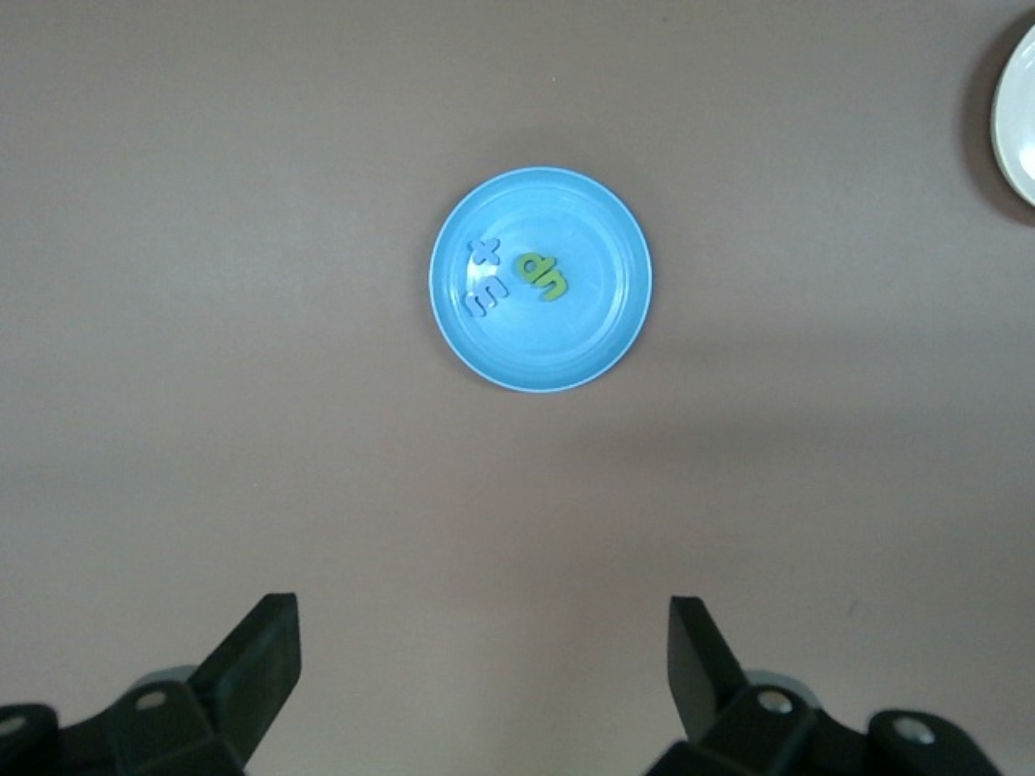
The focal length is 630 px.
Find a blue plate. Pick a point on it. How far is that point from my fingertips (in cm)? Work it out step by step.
Where the fingertips would meet: at (483, 631), depth ≈ 16.4 cm
Blue plate: at (540, 259), depth ≈ 57.4 cm
Ahead = object depth - fingertip depth = 57.4 - 16.4 = 41.0 cm
Right of the fingertips ≈ 2.7 cm
Down from the fingertips ≈ -18.6 cm
Distance = √(ahead² + right² + down²) = √(41.0² + 2.7² + (-18.6)²) = 45.1 cm
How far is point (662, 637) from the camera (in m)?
0.650
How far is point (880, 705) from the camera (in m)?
0.668
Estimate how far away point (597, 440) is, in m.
0.614
